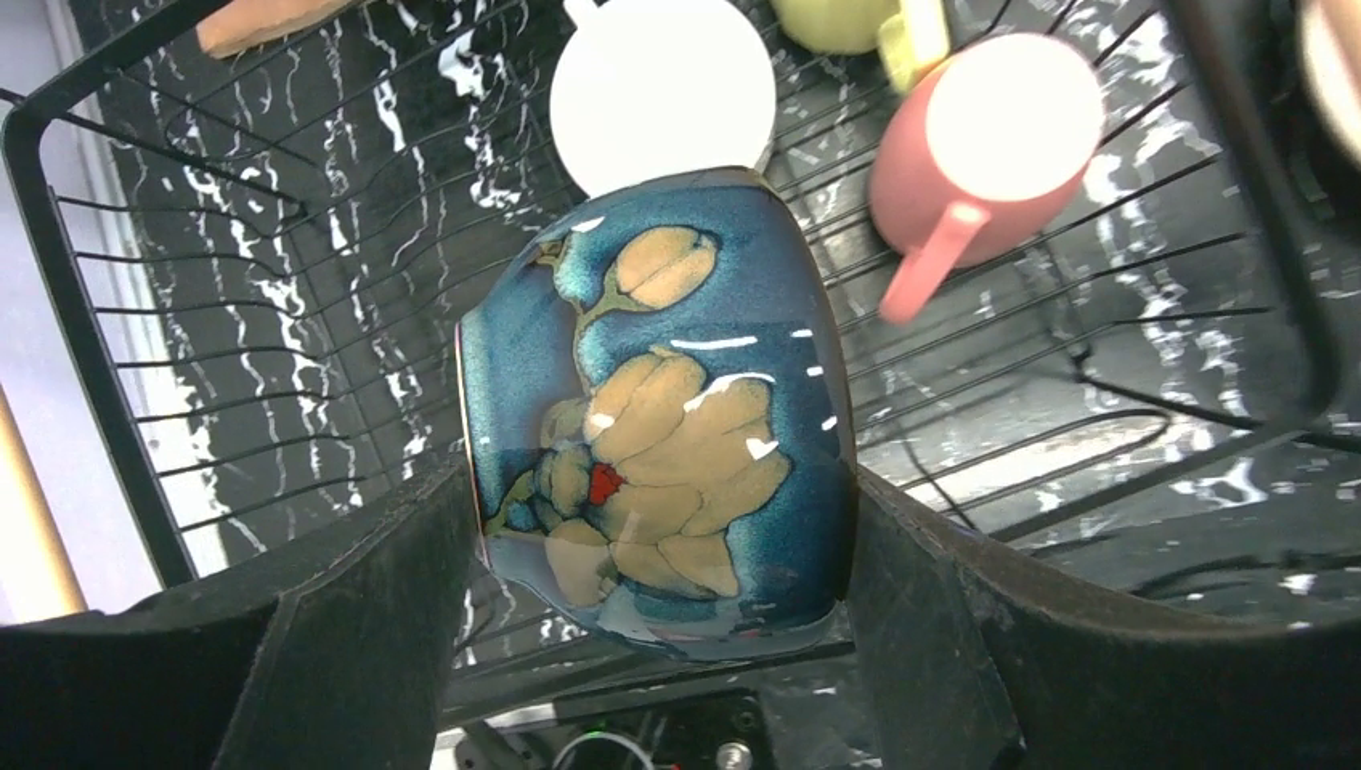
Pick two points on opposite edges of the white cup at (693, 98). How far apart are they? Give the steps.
Real size: about 10.7 cm
Edge pixels: (551, 98), (775, 98)
Size in the image = 775 - 551 = 224 px
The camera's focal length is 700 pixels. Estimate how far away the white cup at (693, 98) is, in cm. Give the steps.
Distance = focal length * real size / size in the image = 700 * 10.7 / 224 = 33.4 cm
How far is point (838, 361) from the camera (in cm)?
12.3
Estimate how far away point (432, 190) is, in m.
0.420
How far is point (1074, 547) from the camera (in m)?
0.369
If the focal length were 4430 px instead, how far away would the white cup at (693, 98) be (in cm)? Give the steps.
Distance = focal length * real size / size in the image = 4430 * 10.7 / 224 = 211.6 cm
